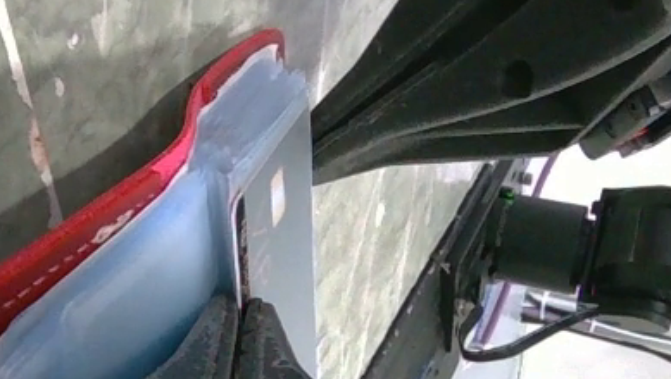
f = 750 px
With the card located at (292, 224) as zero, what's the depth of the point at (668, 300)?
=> 29.5 centimetres.
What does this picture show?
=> It shows a close-up of dark gripper tips by a pale card and a red-edged holder with clear plastic sleeves, with black robotic equipment nearby.
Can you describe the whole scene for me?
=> A red-edged holder with clear plastic sleeves lies open on a worn, greyish-green surface, and a pale card is at its sleeves with dark gripper tips at the bottom of the view. Black robot parts, including a jointed section and a cable, fill much of the right side. The background on the right is bright and washed out.
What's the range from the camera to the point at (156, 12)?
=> Close to 15.9 centimetres.
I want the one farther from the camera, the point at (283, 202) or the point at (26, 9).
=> The point at (283, 202) is further.
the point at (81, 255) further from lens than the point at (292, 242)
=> No
